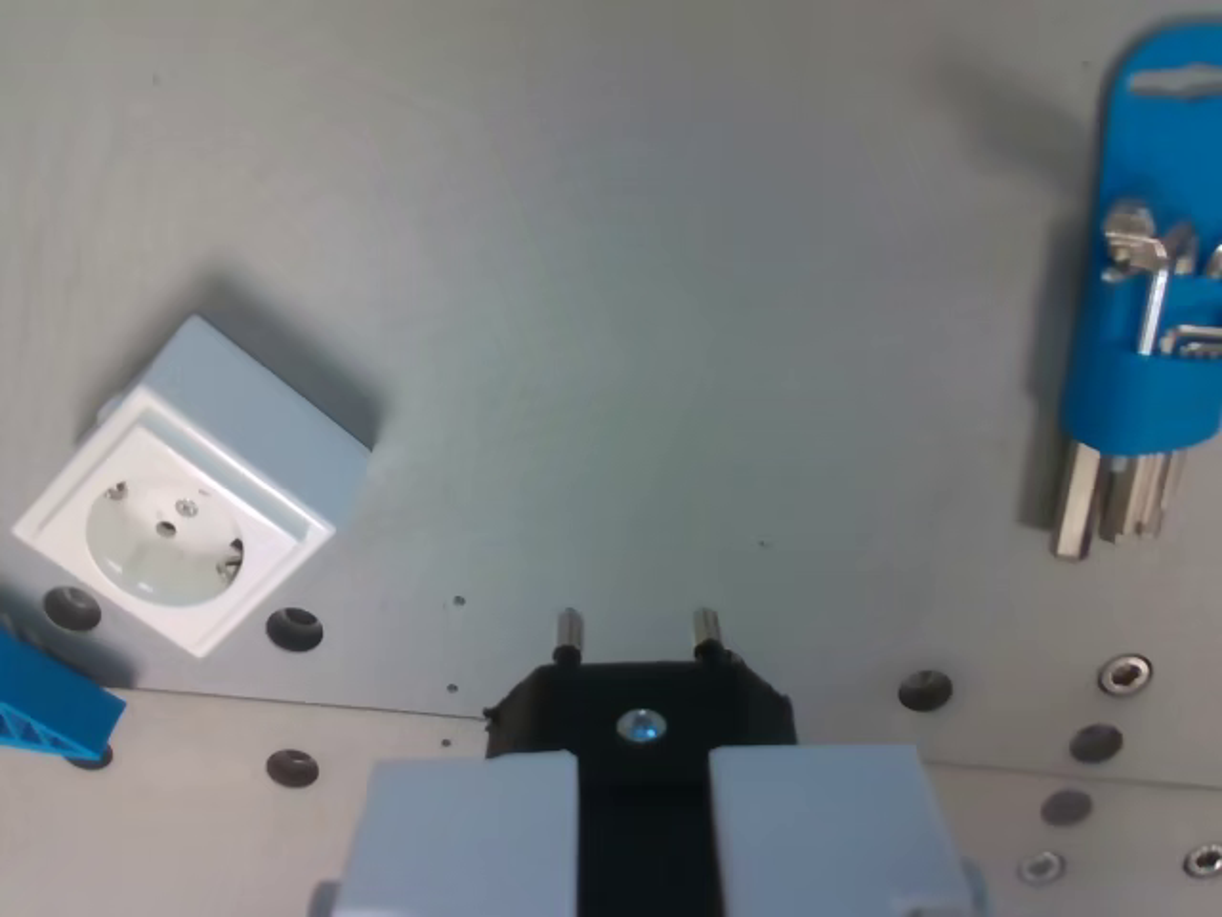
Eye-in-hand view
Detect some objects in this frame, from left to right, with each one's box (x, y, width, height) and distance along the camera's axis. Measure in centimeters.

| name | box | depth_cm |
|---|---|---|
| blue plastic part | [0, 630, 126, 130] | 36.9 |
| white power socket | [13, 317, 357, 340] | 31.8 |
| blue hex key set | [1052, 23, 170, 537] | 31.2 |
| blue plastic part | [1062, 23, 160, 434] | 30.1 |

